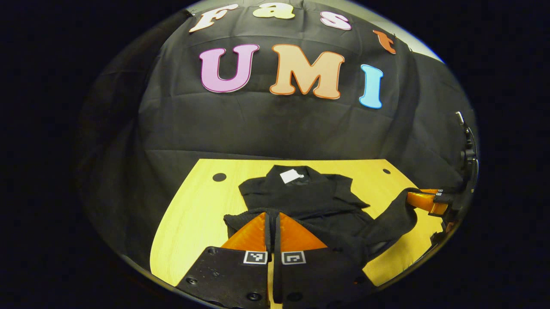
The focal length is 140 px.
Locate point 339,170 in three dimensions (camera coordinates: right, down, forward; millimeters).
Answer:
(299, 75, 579)

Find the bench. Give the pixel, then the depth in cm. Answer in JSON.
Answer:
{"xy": [193, 214], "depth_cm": 28.8}

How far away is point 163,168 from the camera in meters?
0.63

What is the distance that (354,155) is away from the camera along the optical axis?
70.7 centimetres

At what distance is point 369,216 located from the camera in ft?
0.94

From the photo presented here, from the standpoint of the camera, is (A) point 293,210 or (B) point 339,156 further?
(B) point 339,156

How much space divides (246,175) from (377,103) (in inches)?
31.70

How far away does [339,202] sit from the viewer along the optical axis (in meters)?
0.33

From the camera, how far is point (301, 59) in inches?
18.44

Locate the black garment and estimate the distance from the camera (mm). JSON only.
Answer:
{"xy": [309, 201], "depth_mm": 339}

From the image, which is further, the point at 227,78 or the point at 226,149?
the point at 226,149

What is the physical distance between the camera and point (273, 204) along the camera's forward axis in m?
0.33

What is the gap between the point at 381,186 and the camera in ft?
1.48

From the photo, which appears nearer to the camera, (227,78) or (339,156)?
(227,78)

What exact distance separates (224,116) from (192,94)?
237 mm

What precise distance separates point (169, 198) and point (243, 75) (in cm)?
99.2

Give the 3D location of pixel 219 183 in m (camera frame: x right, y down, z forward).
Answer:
(-0.189, 0.104, 0.424)

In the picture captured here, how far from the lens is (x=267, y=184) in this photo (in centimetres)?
43.6

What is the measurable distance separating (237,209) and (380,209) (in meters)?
0.47
